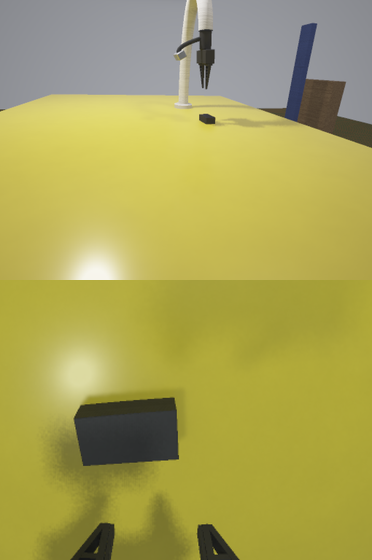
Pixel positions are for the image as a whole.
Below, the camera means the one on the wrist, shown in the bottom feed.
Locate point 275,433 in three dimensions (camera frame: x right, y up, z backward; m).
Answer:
(0.070, -0.009, -0.253)

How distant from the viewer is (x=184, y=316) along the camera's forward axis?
211 millimetres

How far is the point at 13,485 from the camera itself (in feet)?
0.82

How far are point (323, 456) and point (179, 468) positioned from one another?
0.403 feet

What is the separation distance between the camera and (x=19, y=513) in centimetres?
26.2

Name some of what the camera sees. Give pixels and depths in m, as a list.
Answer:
- block (127, 432): 0.213 m

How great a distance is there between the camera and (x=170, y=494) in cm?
26.7

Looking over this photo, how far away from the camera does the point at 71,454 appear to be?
0.799ft

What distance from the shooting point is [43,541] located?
27.8 centimetres

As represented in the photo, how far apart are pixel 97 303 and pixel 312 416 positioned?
17.8cm

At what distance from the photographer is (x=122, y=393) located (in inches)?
9.00

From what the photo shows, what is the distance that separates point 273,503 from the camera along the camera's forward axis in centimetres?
28.2

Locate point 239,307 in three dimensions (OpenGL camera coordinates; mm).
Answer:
(36, 75, -211)
